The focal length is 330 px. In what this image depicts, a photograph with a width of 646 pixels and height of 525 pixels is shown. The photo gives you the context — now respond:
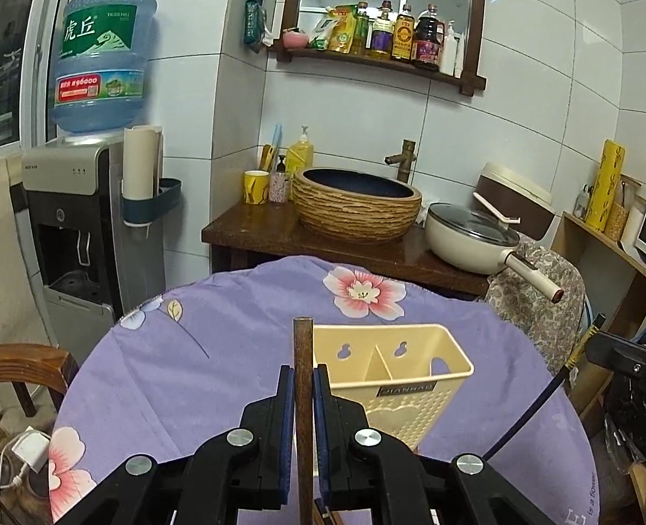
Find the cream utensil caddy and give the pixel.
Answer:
[392, 377]

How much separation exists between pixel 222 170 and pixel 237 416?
75.8cm

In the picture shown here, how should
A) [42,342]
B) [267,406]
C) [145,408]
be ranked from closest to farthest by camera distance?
[267,406], [145,408], [42,342]

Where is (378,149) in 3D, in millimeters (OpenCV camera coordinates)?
(206, -419, 1156)

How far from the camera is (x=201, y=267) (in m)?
0.979

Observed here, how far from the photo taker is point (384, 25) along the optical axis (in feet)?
2.918

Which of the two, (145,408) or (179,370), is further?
(179,370)

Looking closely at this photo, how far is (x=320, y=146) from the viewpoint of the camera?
117.6cm

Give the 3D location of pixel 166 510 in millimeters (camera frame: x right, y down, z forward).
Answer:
(-38, 60, 57)

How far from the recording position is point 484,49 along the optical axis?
3.058 ft

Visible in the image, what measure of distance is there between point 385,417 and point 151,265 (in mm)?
879

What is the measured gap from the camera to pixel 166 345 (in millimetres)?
429

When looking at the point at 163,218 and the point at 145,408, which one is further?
the point at 163,218

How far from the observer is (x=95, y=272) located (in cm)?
70.8

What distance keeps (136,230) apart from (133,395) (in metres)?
0.516

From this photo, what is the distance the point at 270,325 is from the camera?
507 millimetres

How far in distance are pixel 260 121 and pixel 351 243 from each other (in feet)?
2.078

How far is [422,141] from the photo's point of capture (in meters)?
1.122

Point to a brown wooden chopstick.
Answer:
[303, 444]
